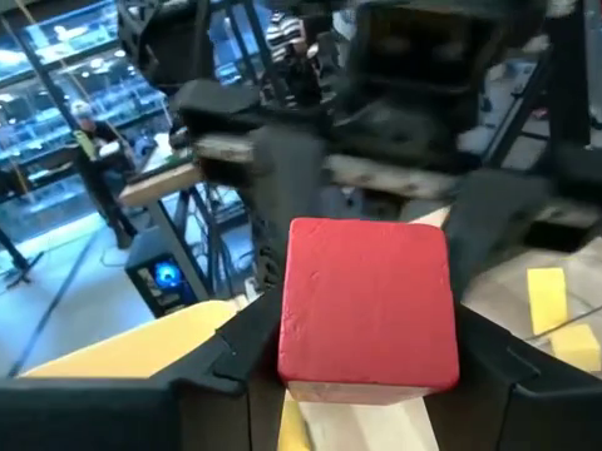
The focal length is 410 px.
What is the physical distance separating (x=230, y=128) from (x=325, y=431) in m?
0.324

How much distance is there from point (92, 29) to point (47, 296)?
2236 millimetres

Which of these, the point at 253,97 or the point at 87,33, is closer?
the point at 253,97

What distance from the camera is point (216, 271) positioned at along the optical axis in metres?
2.039

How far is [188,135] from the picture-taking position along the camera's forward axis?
0.601 feet

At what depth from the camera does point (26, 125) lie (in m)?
3.548

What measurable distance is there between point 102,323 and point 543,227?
278.4 centimetres

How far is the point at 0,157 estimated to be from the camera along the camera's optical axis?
353.3 centimetres

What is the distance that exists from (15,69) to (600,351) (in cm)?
431.5

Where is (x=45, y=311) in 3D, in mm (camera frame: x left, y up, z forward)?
(1872, -632, 3010)

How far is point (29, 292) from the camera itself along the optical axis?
11.307 ft

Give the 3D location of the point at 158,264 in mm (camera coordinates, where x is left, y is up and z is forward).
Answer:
(651, -181, 1878)

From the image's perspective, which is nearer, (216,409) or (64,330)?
(216,409)

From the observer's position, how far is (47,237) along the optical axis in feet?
12.717

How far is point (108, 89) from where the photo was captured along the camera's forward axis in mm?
3588

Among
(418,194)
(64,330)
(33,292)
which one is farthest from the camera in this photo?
(33,292)

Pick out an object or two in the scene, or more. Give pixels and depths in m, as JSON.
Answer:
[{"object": "red block", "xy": [368, 302], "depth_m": 0.074}]

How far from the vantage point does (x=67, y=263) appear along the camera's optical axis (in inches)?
147.65
